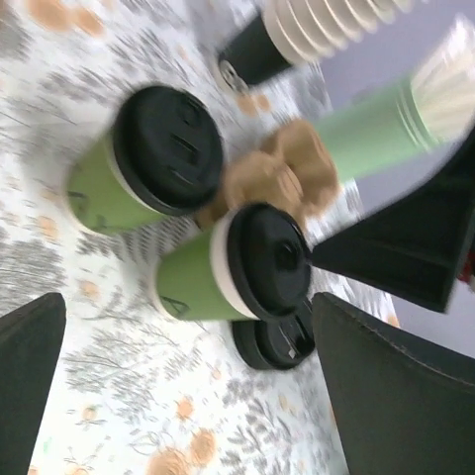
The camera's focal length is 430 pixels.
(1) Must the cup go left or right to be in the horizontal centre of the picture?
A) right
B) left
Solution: A
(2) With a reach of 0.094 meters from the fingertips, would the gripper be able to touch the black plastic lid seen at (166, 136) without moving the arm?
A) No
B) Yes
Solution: A
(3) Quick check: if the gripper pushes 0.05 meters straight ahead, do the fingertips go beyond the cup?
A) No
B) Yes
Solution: A
